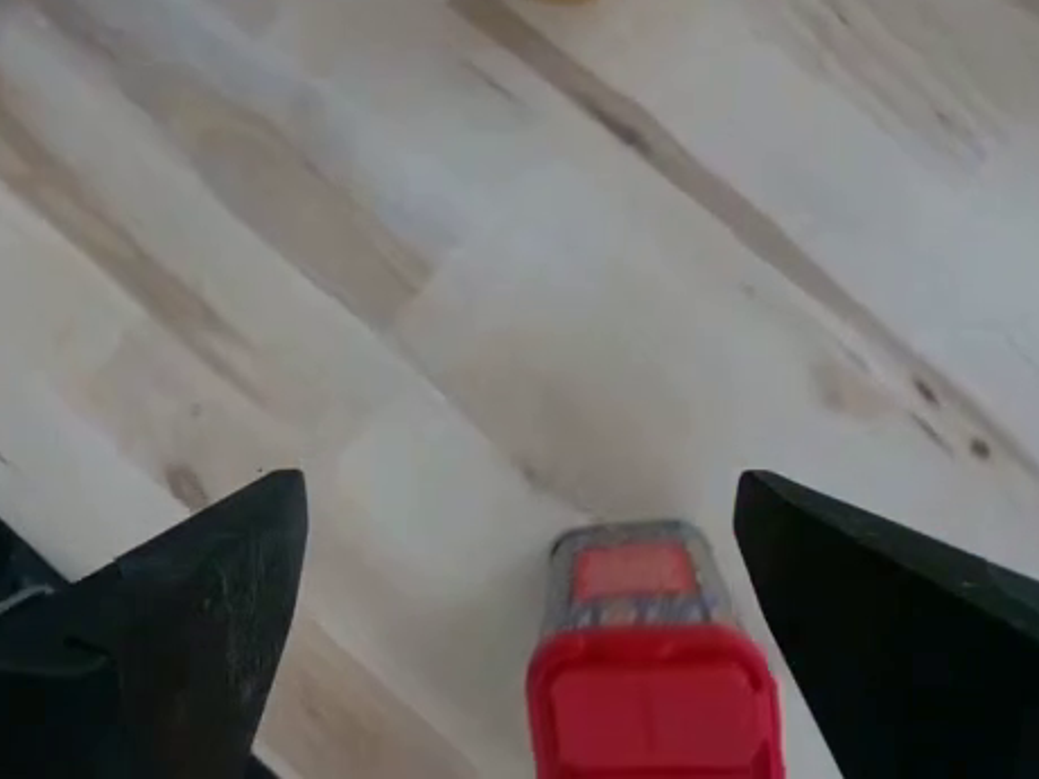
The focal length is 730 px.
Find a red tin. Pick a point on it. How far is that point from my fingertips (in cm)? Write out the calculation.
Where the fingertips would meet: pixel (529, 501), depth ≈ 10.9 cm
Red tin: pixel (647, 678), depth ≈ 14.0 cm
Forward = object depth - fingertip depth = 14.0 - 10.9 = 3.1 cm
Right of the fingertips ≈ 2.6 cm
Down from the fingertips ≈ 3.9 cm
Straight-line distance = √(forward² + right² + down²) = √(3.1² + 2.6² + 3.9²) = 5.6 cm
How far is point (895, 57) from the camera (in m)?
0.19
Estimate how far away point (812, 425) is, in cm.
20.7
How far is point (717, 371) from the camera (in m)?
0.21
